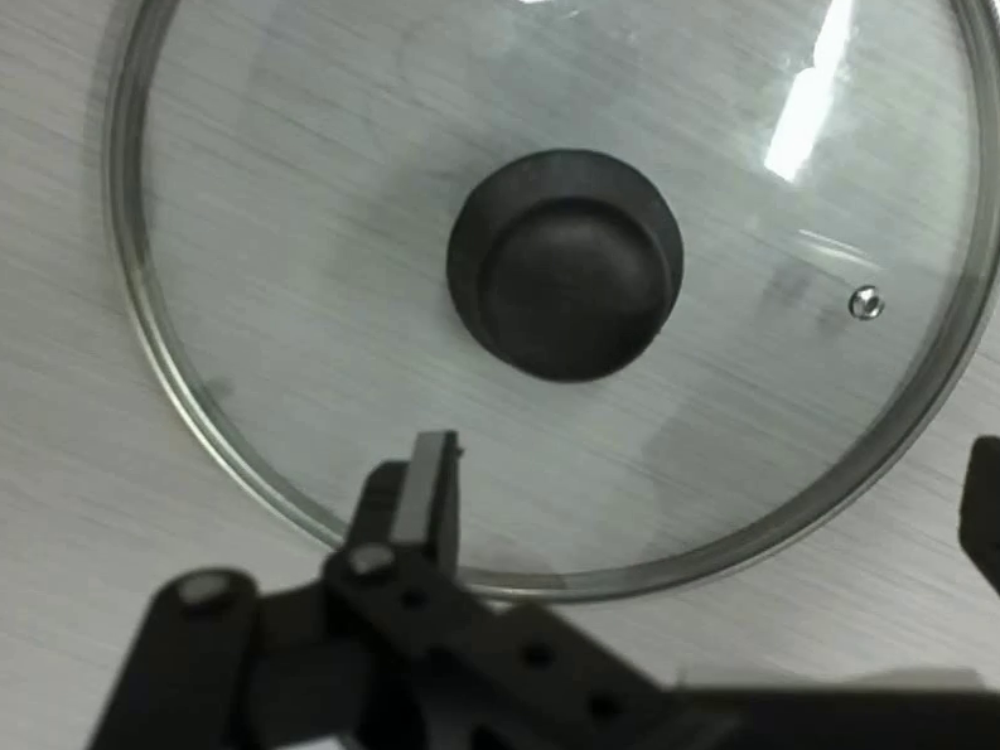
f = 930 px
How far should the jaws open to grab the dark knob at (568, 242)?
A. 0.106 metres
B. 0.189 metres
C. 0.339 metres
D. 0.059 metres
D.
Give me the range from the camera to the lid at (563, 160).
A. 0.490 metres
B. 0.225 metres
B.
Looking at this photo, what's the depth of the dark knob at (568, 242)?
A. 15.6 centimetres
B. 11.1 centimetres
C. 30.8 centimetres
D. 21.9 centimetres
D.
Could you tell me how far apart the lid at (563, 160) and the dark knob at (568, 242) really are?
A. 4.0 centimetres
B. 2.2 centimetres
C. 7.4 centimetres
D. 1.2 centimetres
B.
